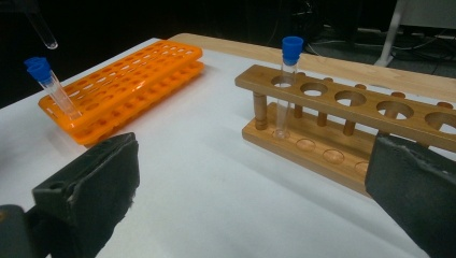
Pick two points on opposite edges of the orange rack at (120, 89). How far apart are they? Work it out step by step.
Actual size: about 23.5 cm
Edges: (58, 125), (202, 54)
Apparent size = sqrt((202 - 58)^2 + (125 - 54)^2) = 161 px
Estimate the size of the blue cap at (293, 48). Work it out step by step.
Actual size: about 2.2 cm
Edges: (293, 37), (293, 65)
Apparent size = 65 - 37 = 28 px
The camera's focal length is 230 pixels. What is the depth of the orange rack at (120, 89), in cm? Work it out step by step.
Depth = focal length * actual size / apparent size = 230 * 23.5 / 161 = 33.6 cm
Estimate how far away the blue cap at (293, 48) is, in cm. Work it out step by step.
Depth = focal length * actual size / apparent size = 230 * 2.2 / 28 = 18.1 cm
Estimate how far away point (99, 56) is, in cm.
112.2
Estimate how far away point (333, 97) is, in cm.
18.8
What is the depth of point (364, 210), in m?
0.202
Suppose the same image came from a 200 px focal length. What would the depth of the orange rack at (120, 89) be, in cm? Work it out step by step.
Depth = focal length * actual size / apparent size = 200 * 23.5 / 161 = 29.2 cm
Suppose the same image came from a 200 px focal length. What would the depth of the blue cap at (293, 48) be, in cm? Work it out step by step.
Depth = focal length * actual size / apparent size = 200 * 2.2 / 28 = 15.7 cm
